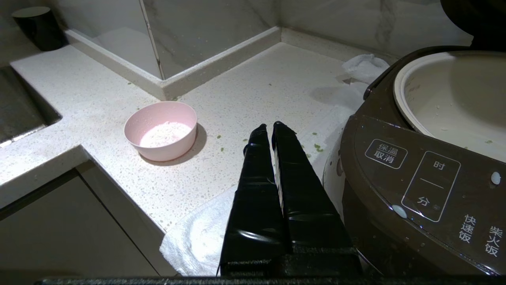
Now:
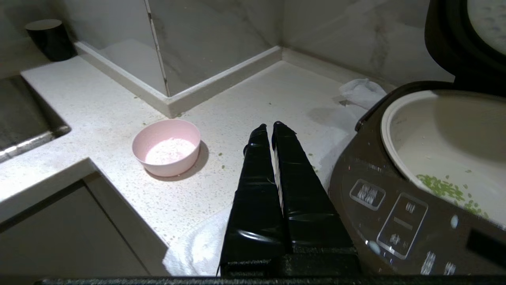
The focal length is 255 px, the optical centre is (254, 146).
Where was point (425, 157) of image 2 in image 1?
[440, 129]
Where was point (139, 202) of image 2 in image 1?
[134, 188]
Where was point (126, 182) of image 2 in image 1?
[120, 168]
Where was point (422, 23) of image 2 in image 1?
out of view
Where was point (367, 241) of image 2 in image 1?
[390, 205]
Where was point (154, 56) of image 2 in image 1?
[145, 35]
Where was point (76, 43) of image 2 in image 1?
[66, 31]
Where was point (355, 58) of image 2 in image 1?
[359, 34]
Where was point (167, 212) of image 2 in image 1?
[163, 197]
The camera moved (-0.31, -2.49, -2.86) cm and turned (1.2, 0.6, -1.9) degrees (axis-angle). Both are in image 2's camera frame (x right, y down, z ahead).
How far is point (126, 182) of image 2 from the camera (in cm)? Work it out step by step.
Match in image 1: (120, 168)
Lens distortion: small
With the camera's turn undone = (120, 168) rotated by (-1.2, -0.6, 1.9) degrees = (116, 169)
Disparity in y = 169 - 182 = -13 px
Pixels from centre = 169 - 146 = 23 px
Depth = (focal length * move down - pixels from centre * move ahead) / disparity = (255 * (-2.49) - 23 * (-2.86)) / (-13) = (-634.95 - (-65.78)) / (-13) = -569.17 / (-13) = 43.8 cm
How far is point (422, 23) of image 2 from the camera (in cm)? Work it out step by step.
Match in image 1: out of view, so can't triangulate
Estimated depth ~ 52.7 cm
